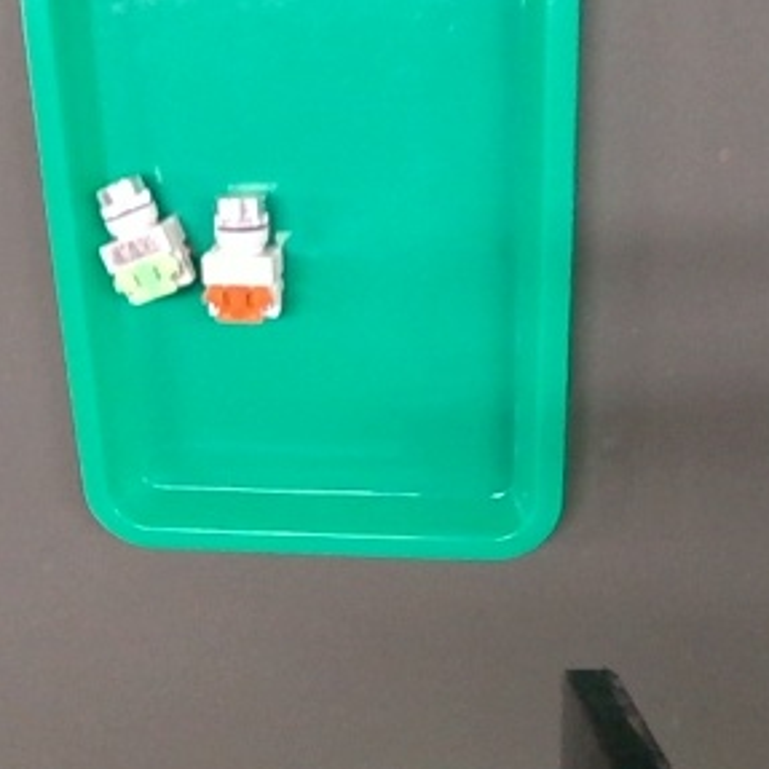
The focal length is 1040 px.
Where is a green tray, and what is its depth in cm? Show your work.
Position in the image: (365, 62)
Opposite edges: (52, 229), (572, 229)
Size in pixels = 572 - 52 = 520 px
Actual size ≈ 26.5 cm
Distance from the camera = focal length × actual size / size in pixels = 1040 × 26.5 / 520 = 53.0 cm
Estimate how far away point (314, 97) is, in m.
0.522
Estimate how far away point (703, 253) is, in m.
0.521
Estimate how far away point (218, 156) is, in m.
0.539
